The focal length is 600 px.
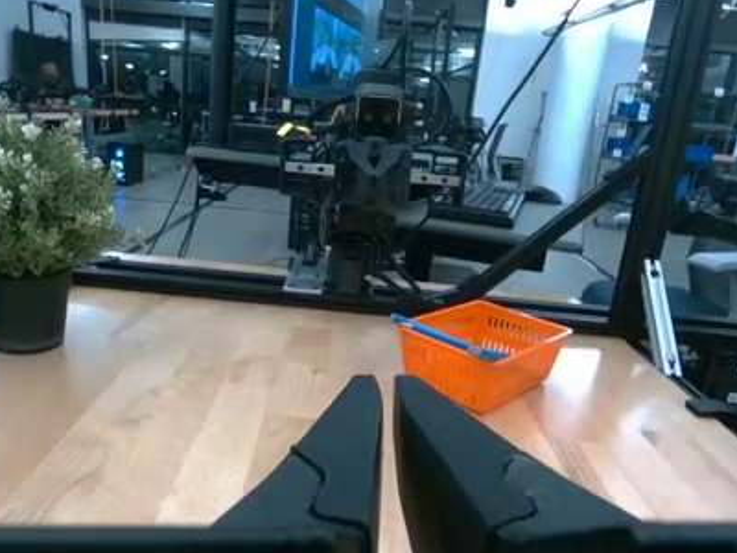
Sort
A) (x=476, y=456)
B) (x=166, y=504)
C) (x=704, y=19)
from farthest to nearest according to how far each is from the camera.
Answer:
(x=704, y=19) → (x=166, y=504) → (x=476, y=456)

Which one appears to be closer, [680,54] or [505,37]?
[680,54]

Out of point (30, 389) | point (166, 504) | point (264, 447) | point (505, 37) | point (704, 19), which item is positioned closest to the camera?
point (166, 504)

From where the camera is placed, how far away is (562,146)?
3.928 meters

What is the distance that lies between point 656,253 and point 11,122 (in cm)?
71.9

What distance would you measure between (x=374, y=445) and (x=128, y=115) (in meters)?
5.019

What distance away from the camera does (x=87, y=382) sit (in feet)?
1.653

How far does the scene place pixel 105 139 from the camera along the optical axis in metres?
4.615

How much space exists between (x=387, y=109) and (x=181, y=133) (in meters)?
4.487

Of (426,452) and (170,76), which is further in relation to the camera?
(170,76)

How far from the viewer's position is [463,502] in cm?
6.7

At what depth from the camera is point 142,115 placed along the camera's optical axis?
464.4 centimetres

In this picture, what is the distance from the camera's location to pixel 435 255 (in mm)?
1099

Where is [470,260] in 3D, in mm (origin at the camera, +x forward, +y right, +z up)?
(1077, 180, 26)

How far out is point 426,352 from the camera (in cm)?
55.3

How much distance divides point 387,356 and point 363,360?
3.1cm

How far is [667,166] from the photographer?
0.724 metres

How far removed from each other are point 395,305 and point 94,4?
462.3 centimetres

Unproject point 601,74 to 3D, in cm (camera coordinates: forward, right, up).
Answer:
(378.2, 142.4, 123.4)

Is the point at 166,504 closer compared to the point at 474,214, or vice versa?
the point at 166,504

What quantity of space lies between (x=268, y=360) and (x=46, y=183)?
10.07 inches

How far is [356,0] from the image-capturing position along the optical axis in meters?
1.357

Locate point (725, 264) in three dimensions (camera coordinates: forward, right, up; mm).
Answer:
(1683, 976, 31)
